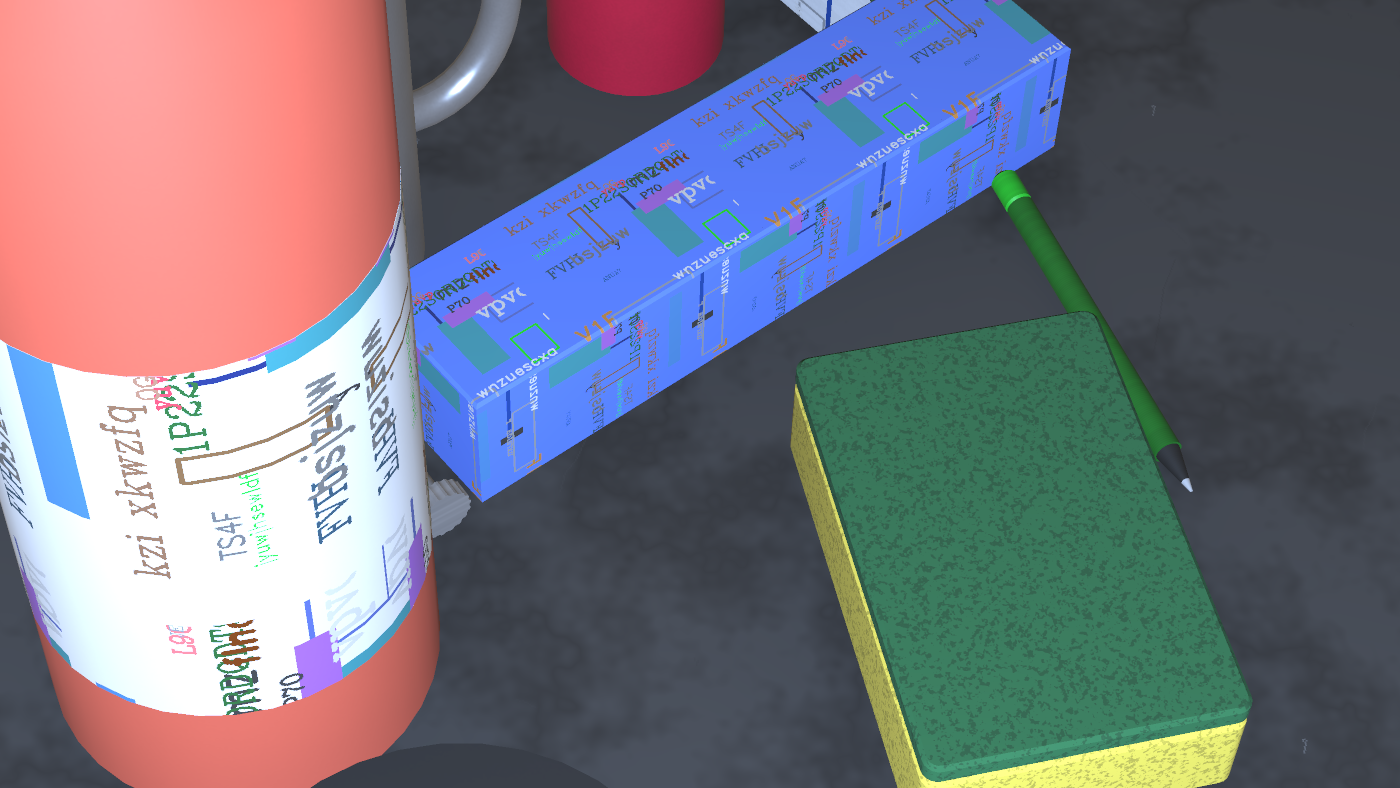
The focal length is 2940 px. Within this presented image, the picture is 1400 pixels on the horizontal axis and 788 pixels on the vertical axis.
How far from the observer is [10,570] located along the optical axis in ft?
2.235

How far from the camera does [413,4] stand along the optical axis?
79.6 centimetres

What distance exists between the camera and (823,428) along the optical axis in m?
0.671

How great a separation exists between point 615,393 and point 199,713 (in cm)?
14.0

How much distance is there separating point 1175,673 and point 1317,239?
165 millimetres

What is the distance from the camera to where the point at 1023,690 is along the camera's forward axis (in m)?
0.630

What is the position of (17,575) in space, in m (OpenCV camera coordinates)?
(-0.158, 0.042, 0.681)

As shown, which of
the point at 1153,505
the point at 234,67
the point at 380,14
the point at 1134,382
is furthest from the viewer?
the point at 1134,382

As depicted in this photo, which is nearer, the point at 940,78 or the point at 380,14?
the point at 380,14

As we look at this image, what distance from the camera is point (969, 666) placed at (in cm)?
63.3

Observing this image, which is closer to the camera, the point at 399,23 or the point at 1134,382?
the point at 399,23

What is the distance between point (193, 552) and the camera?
56.5 centimetres

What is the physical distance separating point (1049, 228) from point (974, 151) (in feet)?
0.090

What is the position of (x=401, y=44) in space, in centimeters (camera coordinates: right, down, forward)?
(-6.8, -8.0, 67.2)

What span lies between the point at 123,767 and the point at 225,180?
0.199 meters

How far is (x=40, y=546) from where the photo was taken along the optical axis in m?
0.583

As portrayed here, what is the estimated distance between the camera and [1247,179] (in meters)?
0.764
